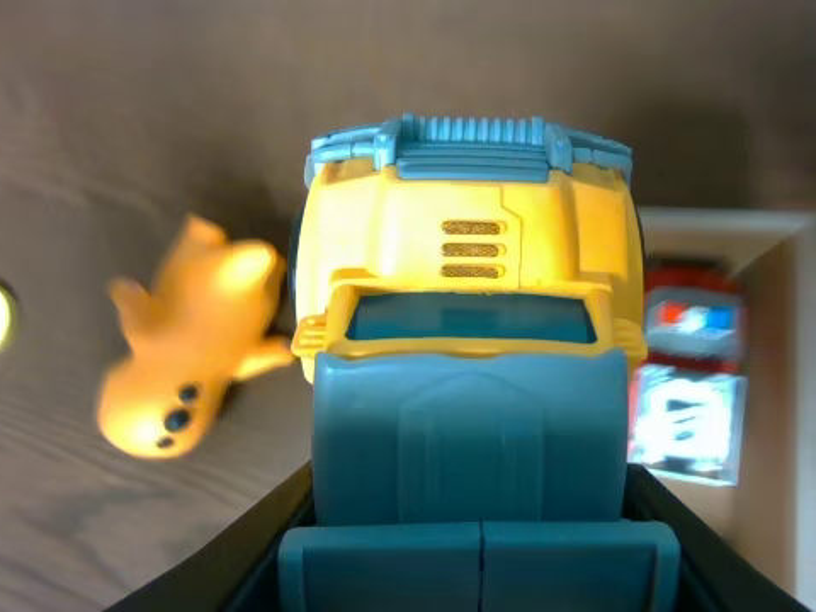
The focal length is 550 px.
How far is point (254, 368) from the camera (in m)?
0.324
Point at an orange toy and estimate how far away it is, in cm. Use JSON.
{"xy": [196, 323], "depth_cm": 29.2}
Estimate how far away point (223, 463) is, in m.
0.347
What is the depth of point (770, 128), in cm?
30.6
